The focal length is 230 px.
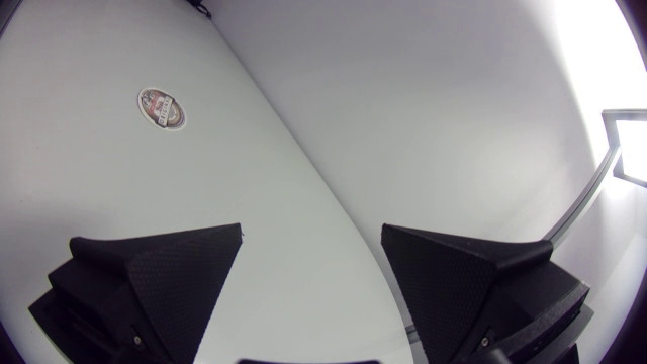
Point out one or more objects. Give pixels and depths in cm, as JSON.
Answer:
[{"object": "coaster", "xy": [161, 107], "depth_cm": 30.4}]

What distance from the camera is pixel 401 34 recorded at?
678 millimetres

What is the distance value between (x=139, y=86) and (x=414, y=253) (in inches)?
16.26

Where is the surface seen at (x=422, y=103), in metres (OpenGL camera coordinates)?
(0.365, 0.227, -0.703)

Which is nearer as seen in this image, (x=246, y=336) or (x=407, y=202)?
(x=246, y=336)

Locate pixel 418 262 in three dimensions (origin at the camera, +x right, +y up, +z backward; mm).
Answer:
(40, -36, -78)

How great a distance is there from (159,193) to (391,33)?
0.830 meters

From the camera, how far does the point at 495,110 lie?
2.046ft

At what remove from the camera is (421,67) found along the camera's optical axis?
2.236ft

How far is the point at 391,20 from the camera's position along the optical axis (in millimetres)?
678

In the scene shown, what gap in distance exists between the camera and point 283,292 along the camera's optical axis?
0.304 meters

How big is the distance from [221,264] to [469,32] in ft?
3.201

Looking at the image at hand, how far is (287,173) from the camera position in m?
0.589

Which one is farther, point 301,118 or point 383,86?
point 301,118

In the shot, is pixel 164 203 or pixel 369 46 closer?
pixel 164 203

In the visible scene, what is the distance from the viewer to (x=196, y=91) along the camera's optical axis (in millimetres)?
428

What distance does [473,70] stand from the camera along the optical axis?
2.051ft

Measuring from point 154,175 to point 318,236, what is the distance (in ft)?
1.251
